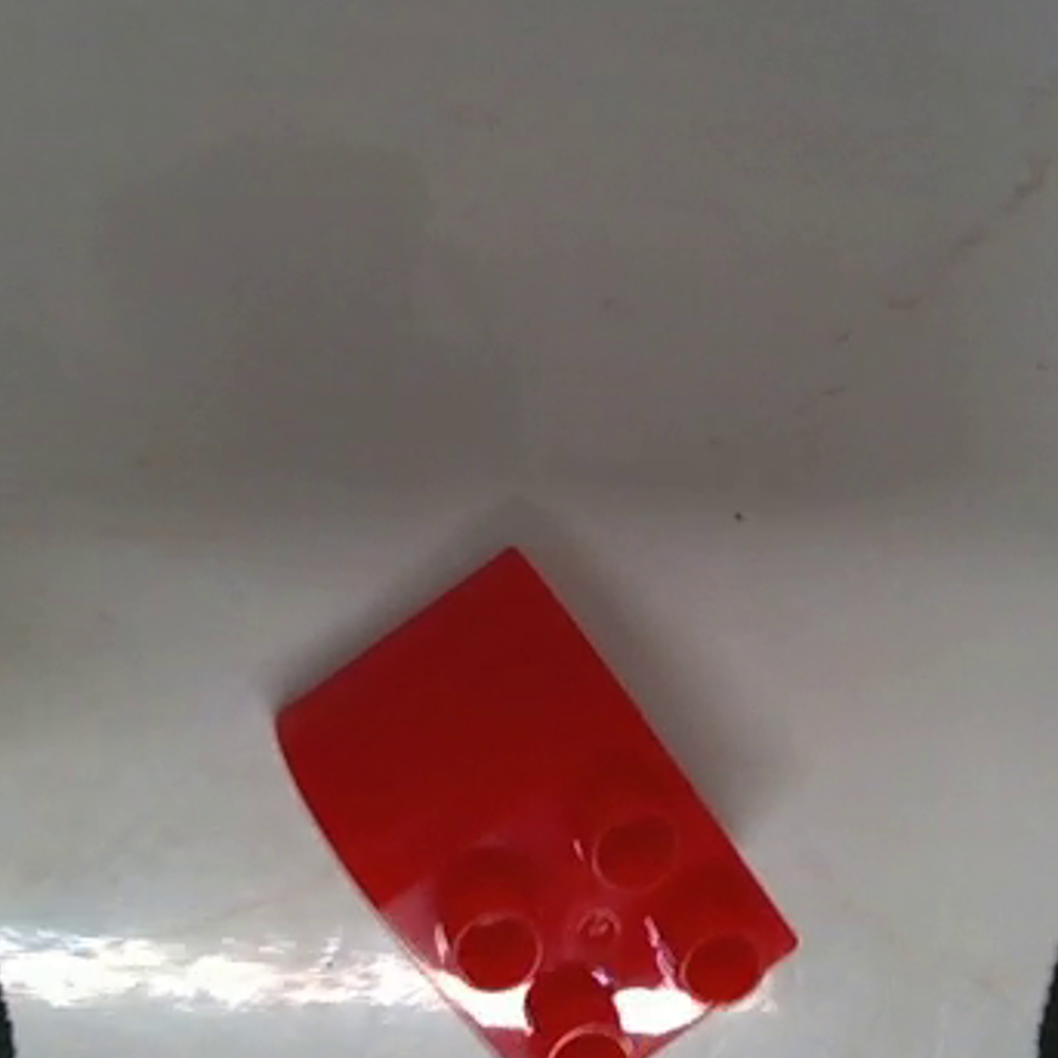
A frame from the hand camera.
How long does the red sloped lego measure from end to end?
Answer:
5.1 cm
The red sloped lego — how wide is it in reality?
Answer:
3.2 cm
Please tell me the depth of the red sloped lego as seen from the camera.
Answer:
12.1 cm
